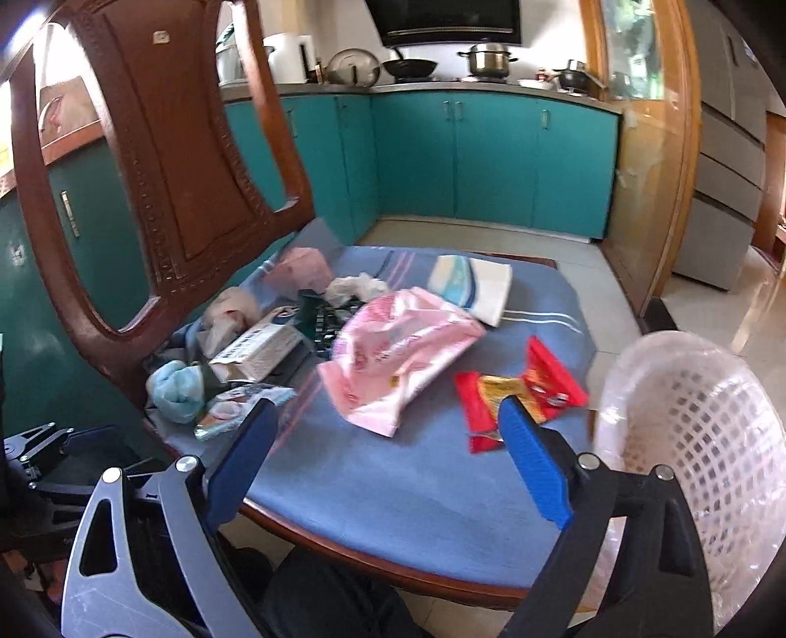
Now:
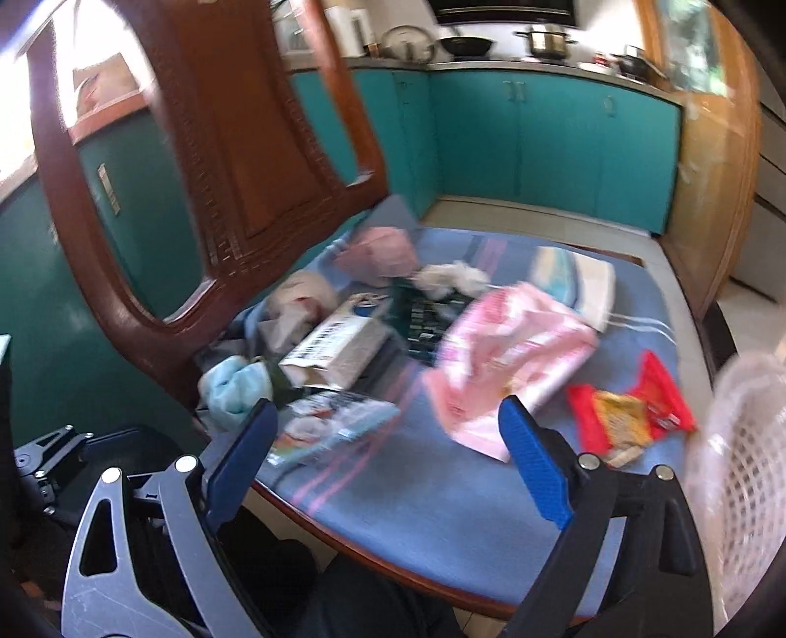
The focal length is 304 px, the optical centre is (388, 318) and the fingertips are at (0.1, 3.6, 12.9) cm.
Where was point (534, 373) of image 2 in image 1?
[418, 362]
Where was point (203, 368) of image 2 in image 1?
[150, 371]
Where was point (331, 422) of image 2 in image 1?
[244, 404]
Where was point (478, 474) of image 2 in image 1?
[372, 450]
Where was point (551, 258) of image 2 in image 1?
[450, 265]
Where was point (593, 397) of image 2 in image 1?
[478, 382]
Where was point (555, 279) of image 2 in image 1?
[452, 282]
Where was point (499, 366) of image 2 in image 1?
[386, 358]
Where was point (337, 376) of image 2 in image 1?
[252, 370]
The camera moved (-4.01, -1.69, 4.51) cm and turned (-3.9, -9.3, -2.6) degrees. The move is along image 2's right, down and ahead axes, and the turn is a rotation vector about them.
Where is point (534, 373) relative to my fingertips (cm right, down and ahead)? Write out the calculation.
In image 1: (418, 362)
Lens distortion: too large to triangulate
Depth by eye ≈ 19.1 cm
Right of the camera ≈ 10.1 cm
Down from the camera ≈ 3.8 cm
From the fingertips = (right, down, depth) - fingertips = (10.1, 3.8, 19.1) - (0.1, 3.6, 12.9) = (10.0, 0.2, 6.2) cm
Would the fingertips close on that exact spot? no
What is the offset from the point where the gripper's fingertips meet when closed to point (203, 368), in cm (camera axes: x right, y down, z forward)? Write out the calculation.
In image 1: (150, 371)
Lens distortion: too large to triangulate
Depth by eye ≈ 23.4 cm
Right of the camera ≈ -16.7 cm
Down from the camera ≈ 4.5 cm
From the fingertips = (right, down, depth) - fingertips = (-16.7, 4.5, 23.4) - (0.1, 3.6, 12.9) = (-16.8, 0.9, 10.5) cm
Would the fingertips close on that exact spot? no
